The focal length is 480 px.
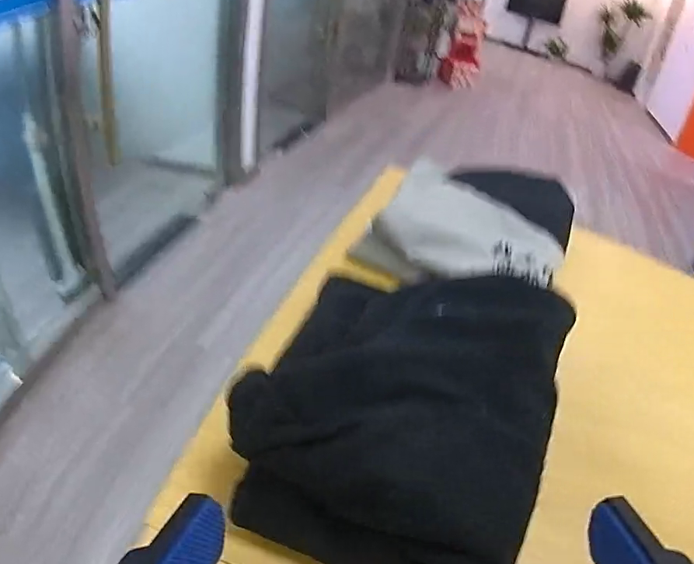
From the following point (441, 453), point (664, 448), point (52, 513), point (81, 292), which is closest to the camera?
point (441, 453)

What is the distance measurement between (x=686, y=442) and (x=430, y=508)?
14.78 inches

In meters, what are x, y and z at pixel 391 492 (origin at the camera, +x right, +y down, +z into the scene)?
(0.027, 0.138, 0.290)

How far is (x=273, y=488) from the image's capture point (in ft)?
1.113

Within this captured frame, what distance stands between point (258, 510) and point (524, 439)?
215mm

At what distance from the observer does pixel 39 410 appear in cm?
117.8

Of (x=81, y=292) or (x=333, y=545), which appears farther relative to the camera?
(x=81, y=292)

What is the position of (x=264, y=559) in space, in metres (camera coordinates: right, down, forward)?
(-0.070, 0.209, 0.317)

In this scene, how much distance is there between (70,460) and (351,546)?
43.58 inches

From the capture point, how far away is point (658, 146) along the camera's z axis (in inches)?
159.87

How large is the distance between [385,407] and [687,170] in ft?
15.746

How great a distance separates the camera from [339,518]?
12.87 inches

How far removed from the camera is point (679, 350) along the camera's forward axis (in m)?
0.561

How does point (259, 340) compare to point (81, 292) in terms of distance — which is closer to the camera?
point (259, 340)

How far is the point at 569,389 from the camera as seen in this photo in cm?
48.6

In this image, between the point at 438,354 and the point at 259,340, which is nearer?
the point at 438,354

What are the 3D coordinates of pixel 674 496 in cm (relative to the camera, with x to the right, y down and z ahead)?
(34.4, 21.5, 37.4)

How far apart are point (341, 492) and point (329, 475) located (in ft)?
0.047

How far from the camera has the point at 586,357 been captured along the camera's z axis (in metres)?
0.531

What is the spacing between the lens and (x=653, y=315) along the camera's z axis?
0.619m

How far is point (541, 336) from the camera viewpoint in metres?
0.395

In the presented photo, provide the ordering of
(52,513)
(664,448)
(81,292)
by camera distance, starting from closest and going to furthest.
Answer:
(664,448), (52,513), (81,292)

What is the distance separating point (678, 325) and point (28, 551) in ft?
4.835
